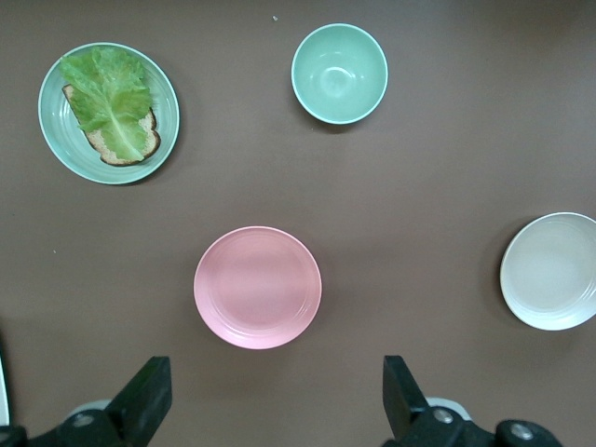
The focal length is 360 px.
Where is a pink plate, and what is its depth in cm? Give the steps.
Pixel: (257, 277)
Edges: (201, 259), (314, 315)
Size in the image = √((314 - 201)² + (315 - 259)²) = 126 px
Actual size ≈ 19.9 cm
Distance from the camera = focal length · actual size / size in the image = 360 · 19.9 / 126 = 56.9 cm
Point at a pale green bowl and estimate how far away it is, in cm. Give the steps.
Pixel: (340, 74)
Edges: (291, 74), (387, 74)
Size in the image = 387 - 291 = 96 px
Actual size ≈ 13.5 cm
Distance from the camera = focal length · actual size / size in the image = 360 · 13.5 / 96 = 50.6 cm
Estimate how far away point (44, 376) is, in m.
0.592
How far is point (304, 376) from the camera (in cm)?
61.0
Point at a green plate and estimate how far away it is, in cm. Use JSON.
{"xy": [69, 144], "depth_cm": 53.7}
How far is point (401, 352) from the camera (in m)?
0.610
